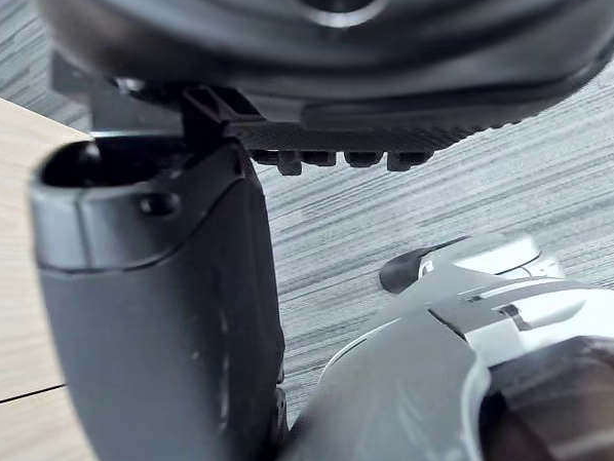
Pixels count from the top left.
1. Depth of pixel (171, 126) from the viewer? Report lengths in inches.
About 2.1in.
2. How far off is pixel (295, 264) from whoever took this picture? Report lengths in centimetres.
It's about 65.0cm away.
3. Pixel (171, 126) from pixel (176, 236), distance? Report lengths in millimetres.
About 20mm apart.
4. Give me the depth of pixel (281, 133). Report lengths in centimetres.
Pixel (281, 133) sits about 7.5cm away.
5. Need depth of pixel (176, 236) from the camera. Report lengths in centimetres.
It's roughly 5.1cm from the lens.
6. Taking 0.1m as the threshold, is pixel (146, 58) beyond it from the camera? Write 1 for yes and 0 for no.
0
